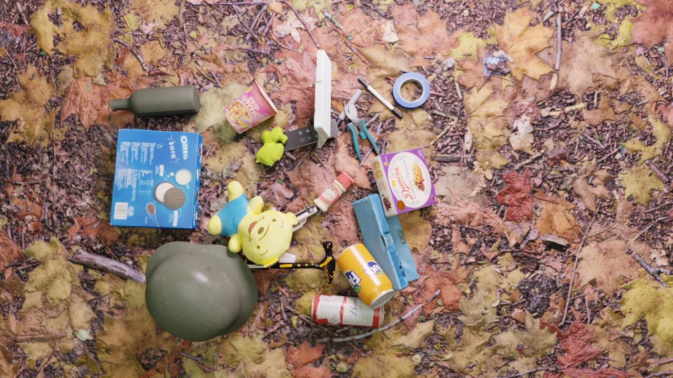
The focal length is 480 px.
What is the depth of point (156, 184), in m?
1.14
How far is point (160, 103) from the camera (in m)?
1.15
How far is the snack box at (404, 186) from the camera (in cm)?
114.9
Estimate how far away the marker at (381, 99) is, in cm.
122.0
